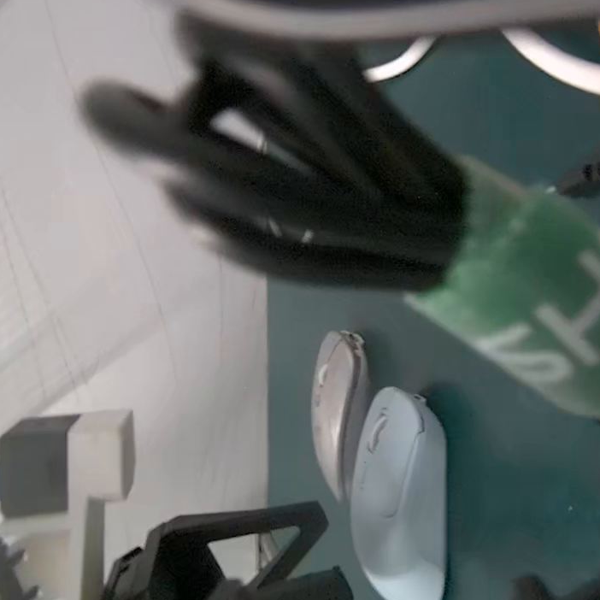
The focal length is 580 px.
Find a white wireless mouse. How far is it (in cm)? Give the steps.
Location: (400, 444)
Edge pixels: (349, 501), (444, 502)
Apparent size = sqrt((444 - 349)**2 + (502 - 501)**2) = 95 px
Actual size ~ 4.7 cm
Distance from the camera = focal length * actual size / apparent size = 580 * 4.7 / 95 = 28.7 cm
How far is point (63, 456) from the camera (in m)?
0.219
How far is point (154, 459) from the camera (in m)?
0.646
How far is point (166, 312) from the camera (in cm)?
63.9
